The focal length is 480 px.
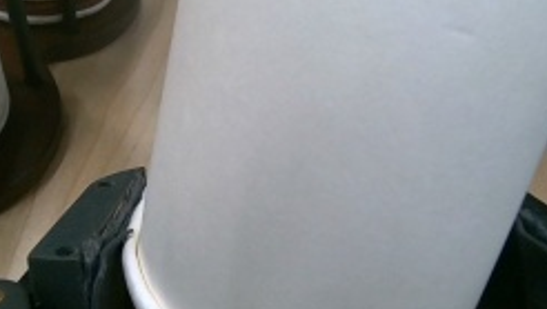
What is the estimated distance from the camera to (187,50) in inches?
2.54

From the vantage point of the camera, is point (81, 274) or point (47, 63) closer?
point (81, 274)

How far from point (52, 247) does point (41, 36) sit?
192 millimetres

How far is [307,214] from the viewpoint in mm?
60

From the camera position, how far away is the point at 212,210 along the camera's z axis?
2.54 inches

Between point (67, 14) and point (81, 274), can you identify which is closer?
point (81, 274)

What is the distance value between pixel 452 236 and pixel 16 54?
0.217 m

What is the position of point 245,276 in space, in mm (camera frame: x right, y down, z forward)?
(-4, 17, 64)

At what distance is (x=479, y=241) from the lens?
66 millimetres

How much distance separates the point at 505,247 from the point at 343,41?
53mm

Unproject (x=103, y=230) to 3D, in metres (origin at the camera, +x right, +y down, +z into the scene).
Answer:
(-0.028, 0.012, 0.077)

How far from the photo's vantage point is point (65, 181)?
7.91 inches

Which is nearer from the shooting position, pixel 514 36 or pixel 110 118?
pixel 514 36

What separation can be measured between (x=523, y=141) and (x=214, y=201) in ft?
0.131

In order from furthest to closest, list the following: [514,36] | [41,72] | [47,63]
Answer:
[47,63] → [41,72] → [514,36]

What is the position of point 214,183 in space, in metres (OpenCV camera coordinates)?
(-0.008, 0.004, 0.063)

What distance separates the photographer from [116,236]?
79mm

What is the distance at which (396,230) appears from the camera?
0.200 ft

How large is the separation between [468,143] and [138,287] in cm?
5.2

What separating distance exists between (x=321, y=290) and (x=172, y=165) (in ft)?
0.089

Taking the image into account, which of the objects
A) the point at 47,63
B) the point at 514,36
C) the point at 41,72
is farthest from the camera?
the point at 47,63

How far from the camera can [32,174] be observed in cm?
19.0

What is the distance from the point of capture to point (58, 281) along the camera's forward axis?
0.222ft
